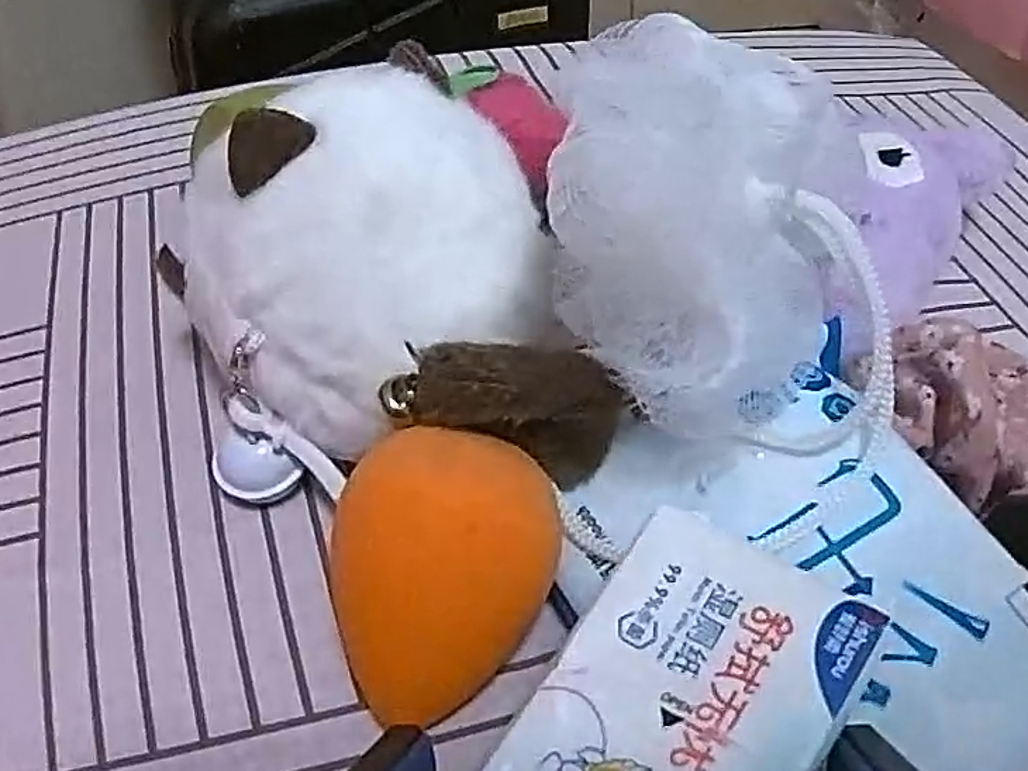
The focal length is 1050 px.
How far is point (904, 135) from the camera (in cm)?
26.3
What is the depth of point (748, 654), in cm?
14.9
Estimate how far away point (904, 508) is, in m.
0.173
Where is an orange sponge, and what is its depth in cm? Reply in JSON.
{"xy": [448, 521], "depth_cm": 16.3}
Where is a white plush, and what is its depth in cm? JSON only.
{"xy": [393, 242], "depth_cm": 17.6}
